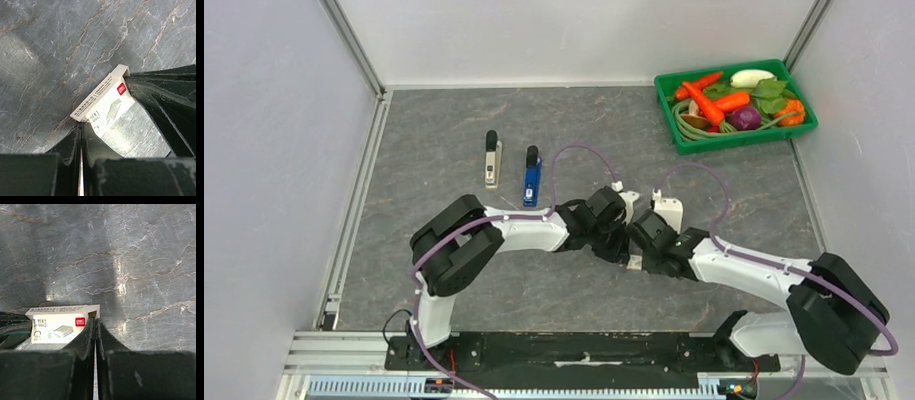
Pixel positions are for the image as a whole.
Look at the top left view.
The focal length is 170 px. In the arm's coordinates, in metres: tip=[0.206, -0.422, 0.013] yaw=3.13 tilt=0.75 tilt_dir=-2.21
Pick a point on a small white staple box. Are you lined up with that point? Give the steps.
Small white staple box: pixel (105, 103)
Where the gripper would land if it went straight down: (79, 123)
Offset right in the image ~ 0.016 m
Offset up in the image ~ 0.019 m
Image right, in the arm's axes = (cos(yaw), sin(yaw)) = (cos(3.13), sin(3.13)) = (-1.000, 0.012)
Image up, in the arm's axes = (-sin(yaw), cos(yaw)) = (-0.012, -1.000)
Move = offset right * image right + offset up * image up = 0.016 * (-1.000, 0.012) + 0.019 * (-0.012, -1.000) = (-0.016, -0.019) m
Goal = tip + move = (0.206, -0.422) + (-0.016, -0.019) = (0.190, -0.441) m
Length of the move = sqrt((-0.016)**2 + (-0.019)**2) = 0.025 m
Lined up (within 0.02 m)? 0.025 >= 0.02, so no
